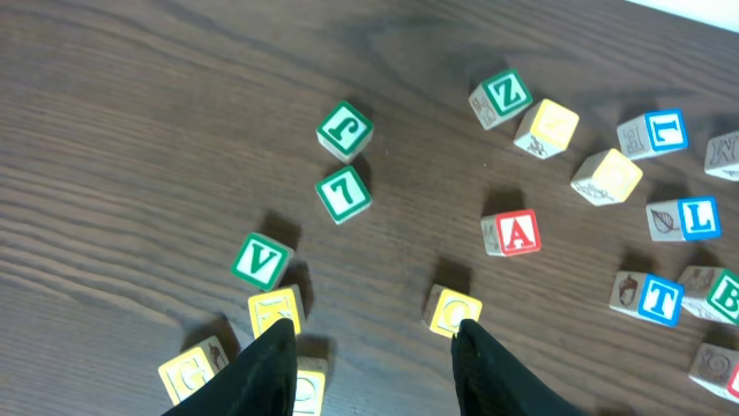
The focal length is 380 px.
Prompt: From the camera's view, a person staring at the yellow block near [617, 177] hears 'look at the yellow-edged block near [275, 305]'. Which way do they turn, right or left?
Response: Left.

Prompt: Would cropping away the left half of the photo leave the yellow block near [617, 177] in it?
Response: Yes.

